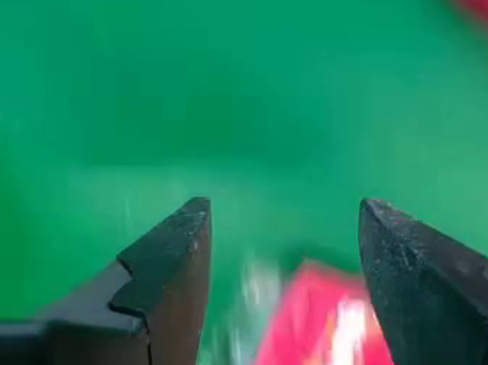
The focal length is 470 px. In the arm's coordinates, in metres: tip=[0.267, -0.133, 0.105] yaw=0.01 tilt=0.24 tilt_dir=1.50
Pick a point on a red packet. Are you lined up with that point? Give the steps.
Red packet: at (323, 364)
Spot straight below the gripper: (270, 156)
Gap right in the image ≈ 0.026 m
Gap up in the image ≈ -0.098 m
Image right, in the arm's axes = (cos(yaw), sin(yaw)) = (cos(0.01), sin(0.01)) = (1.000, 0.010)
Image up, in the arm's axes = (-sin(yaw), cos(yaw)) = (-0.010, 1.000)
Move = gap right × image right + gap up × image up = 0.026 × (1.000, 0.010) + (-0.098) × (-0.010, 1.000) = (0.027, -0.098) m
New position = tip + move = (0.267, -0.133) + (0.027, -0.098) = (0.294, -0.231) m
Distance to move = √(0.027² + (-0.098)²) = 0.102 m
Lined up (within 0.02 m)? 0.102 ≥ 0.02, so no
